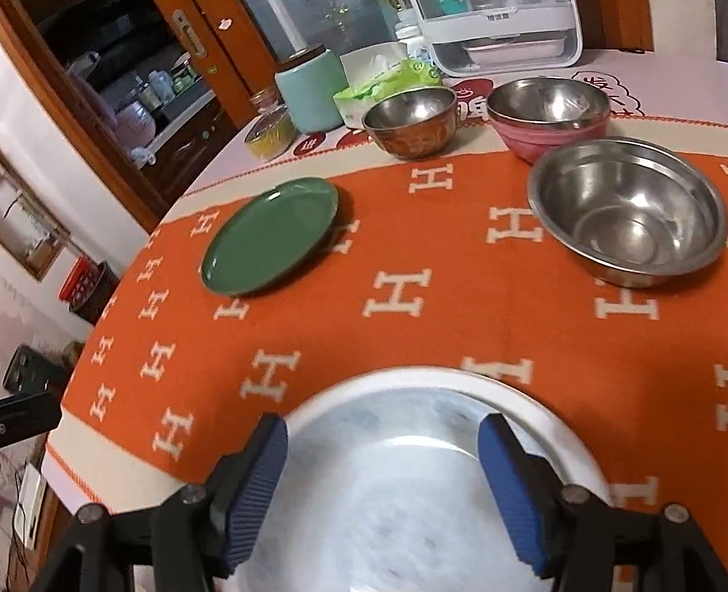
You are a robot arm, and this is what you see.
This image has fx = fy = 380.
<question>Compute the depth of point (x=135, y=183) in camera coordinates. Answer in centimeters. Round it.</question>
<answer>about 117 centimeters</answer>
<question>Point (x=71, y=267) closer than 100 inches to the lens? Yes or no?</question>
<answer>yes</answer>
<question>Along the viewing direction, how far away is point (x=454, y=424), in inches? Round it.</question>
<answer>about 8 inches</answer>
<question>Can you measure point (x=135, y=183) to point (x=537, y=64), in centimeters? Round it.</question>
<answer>about 133 centimeters</answer>
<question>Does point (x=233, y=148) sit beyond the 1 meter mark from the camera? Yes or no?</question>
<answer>no</answer>
